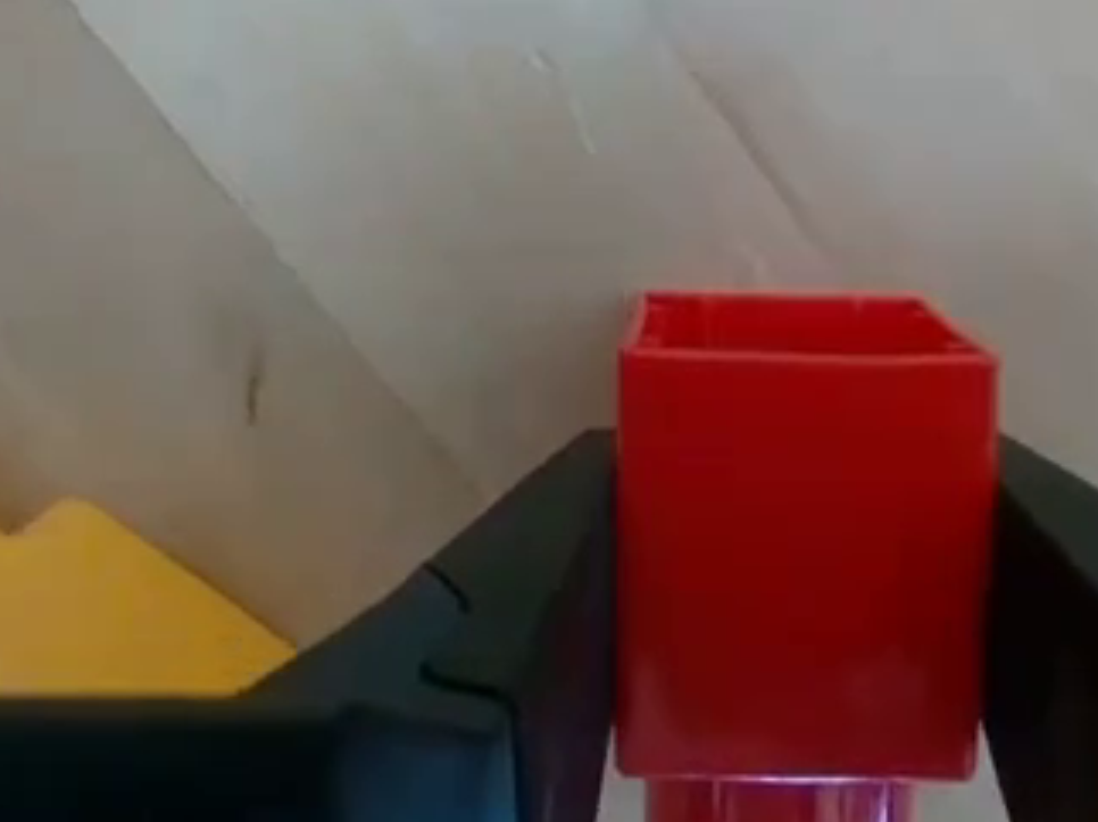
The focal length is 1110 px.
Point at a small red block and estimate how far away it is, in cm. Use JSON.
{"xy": [809, 397], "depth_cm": 8.8}
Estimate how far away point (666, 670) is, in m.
0.09
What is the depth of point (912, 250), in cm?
12.3
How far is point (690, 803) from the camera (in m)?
0.10
